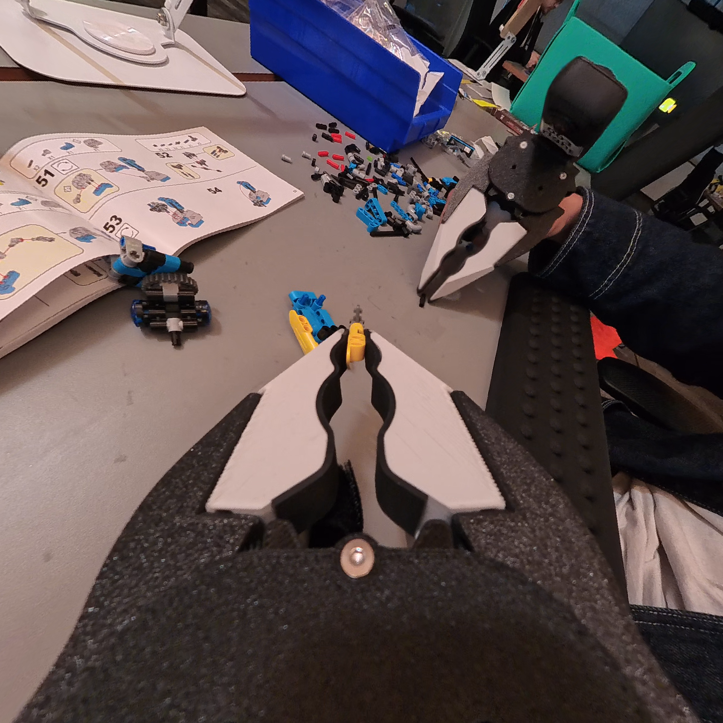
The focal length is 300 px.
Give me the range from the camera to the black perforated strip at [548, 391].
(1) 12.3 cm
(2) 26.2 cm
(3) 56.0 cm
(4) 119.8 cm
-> 2
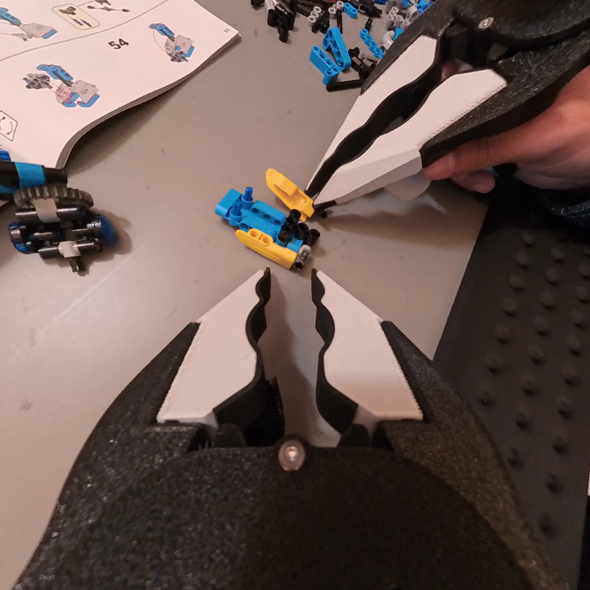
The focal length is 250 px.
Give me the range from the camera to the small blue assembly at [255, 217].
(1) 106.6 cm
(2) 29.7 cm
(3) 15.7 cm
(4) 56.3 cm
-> 3
